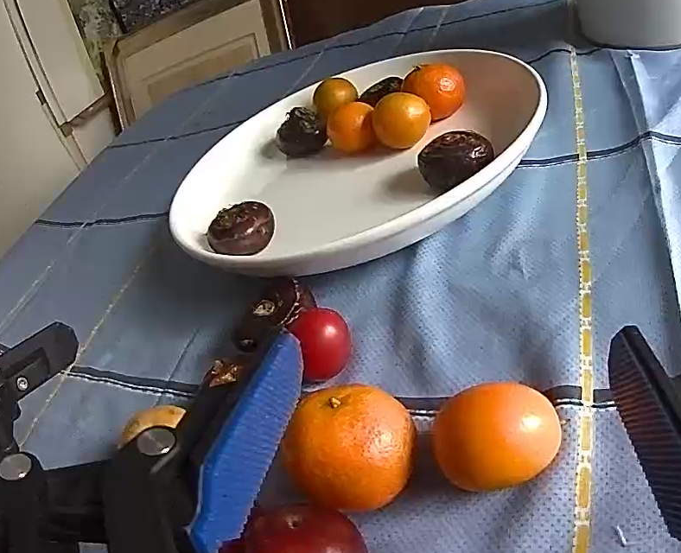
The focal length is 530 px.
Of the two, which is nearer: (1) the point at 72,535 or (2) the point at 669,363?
(1) the point at 72,535

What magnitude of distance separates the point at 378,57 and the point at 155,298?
1.204 ft

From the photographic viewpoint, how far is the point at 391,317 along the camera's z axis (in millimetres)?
248

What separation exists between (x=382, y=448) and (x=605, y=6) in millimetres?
389

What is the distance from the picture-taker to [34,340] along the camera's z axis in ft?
0.629

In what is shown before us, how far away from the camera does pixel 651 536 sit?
0.126 metres

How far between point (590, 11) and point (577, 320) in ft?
1.053

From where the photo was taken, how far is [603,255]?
0.219 meters

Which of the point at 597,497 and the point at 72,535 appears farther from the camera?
the point at 597,497

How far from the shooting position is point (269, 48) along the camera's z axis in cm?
125.6

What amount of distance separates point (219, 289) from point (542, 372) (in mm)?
203

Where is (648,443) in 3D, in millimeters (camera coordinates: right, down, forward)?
(54, 33, 83)

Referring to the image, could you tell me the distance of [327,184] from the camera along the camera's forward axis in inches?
13.96

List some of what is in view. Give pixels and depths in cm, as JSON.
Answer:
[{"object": "white plate", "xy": [359, 205], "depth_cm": 31.7}, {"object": "tangerine", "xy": [350, 443], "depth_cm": 16.1}]

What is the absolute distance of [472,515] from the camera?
16.2 centimetres

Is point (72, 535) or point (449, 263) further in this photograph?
point (449, 263)

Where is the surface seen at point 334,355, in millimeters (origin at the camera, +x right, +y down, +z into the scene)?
(-3, 33, 223)

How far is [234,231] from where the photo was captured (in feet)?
0.982
